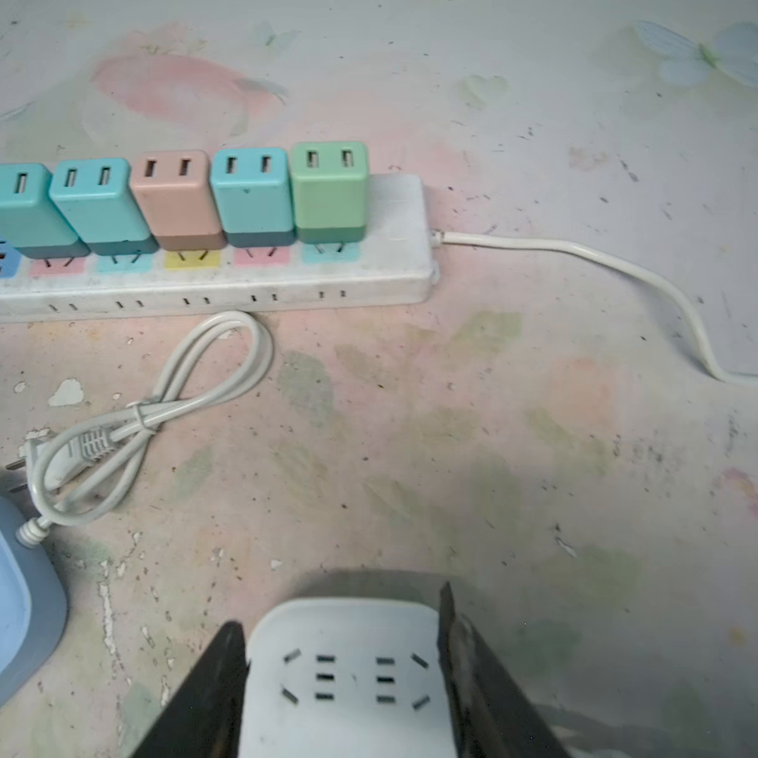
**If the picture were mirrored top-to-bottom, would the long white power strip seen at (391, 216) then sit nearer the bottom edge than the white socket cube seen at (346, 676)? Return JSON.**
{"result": "yes"}

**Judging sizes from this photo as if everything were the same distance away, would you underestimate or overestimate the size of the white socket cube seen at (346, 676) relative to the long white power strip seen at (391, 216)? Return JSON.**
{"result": "overestimate"}

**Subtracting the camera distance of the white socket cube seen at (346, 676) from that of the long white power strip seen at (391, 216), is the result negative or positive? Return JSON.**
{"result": "positive"}

